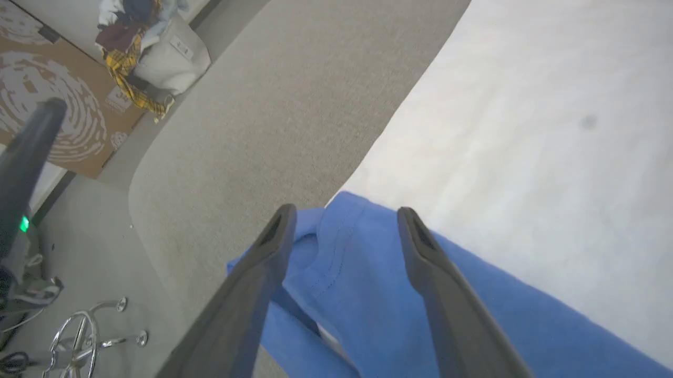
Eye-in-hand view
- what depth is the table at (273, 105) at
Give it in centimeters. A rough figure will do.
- roughly 29 centimeters
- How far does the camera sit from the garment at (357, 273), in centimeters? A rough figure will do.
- roughly 14 centimeters
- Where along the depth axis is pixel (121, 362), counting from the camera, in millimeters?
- roughly 795 millimeters
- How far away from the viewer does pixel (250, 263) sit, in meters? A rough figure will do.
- roughly 0.07 meters
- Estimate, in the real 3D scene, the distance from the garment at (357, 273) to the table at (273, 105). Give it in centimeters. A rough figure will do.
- roughly 22 centimeters
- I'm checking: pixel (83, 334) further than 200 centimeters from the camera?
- no
